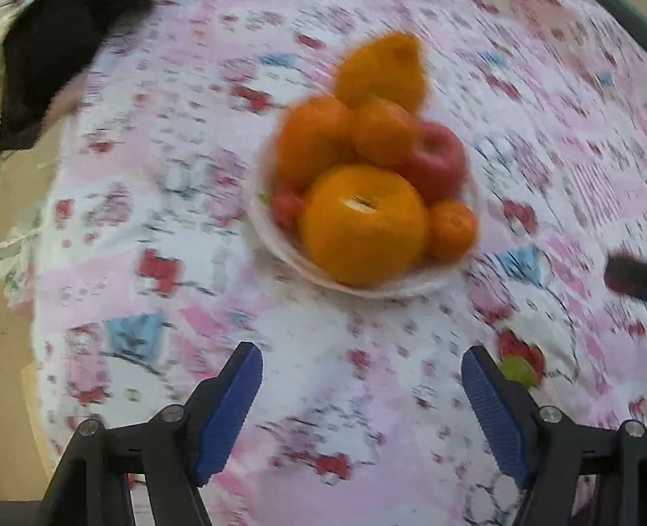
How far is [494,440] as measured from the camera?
0.075 metres

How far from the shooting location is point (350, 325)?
22.5 cm

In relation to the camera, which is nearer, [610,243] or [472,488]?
[472,488]

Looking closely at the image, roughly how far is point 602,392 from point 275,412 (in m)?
0.291

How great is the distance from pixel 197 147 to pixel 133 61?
222mm

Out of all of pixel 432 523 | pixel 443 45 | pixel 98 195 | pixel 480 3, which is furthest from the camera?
pixel 480 3

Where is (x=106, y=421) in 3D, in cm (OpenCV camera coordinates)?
(-16.5, 11.4, 17.6)

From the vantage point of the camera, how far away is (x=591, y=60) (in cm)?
38.6

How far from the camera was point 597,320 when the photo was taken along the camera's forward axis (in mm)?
225

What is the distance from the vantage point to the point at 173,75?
1.046 ft

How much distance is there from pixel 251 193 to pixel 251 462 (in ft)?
0.632

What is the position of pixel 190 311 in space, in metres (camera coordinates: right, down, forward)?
(-0.095, 0.034, 0.213)

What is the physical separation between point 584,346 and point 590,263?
95 mm

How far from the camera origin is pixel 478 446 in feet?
0.615

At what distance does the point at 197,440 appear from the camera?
0.069m

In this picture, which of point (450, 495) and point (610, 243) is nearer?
point (450, 495)

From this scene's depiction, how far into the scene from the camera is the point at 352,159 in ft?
0.728

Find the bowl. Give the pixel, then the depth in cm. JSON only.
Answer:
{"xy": [275, 222], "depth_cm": 23.6}
